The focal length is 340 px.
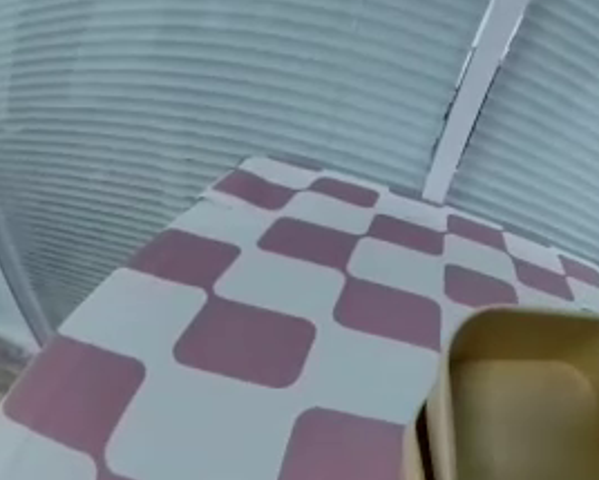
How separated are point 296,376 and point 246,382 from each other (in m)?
0.030

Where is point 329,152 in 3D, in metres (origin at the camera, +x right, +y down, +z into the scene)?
(0.039, -0.127, 0.527)

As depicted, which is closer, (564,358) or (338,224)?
(564,358)

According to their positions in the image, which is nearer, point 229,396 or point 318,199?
point 229,396

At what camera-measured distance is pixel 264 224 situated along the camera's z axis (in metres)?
0.359

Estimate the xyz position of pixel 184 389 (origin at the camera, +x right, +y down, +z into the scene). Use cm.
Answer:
(-7.2, 8.1, 19.7)

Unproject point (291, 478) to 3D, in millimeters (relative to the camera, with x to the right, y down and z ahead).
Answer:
(-13, 115, 149)

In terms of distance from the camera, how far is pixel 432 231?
0.389 meters

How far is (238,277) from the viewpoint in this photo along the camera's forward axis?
285mm

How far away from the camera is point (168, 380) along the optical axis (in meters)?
0.202

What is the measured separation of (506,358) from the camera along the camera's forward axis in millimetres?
130

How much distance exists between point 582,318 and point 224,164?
0.556 m

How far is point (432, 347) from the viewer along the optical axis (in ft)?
0.748

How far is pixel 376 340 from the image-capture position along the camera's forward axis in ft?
0.763

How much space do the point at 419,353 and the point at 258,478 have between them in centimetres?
13.6

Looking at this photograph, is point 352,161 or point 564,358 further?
point 352,161

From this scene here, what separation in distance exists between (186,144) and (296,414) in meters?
0.515

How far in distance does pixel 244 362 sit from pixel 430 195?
362 millimetres

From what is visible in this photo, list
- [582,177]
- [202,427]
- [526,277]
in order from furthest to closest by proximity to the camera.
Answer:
[582,177]
[526,277]
[202,427]

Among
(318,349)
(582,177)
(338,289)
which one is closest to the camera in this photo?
(318,349)

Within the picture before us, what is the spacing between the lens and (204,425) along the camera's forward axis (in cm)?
17.7

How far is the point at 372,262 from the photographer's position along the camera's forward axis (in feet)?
1.044

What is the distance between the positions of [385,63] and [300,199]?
0.700 feet
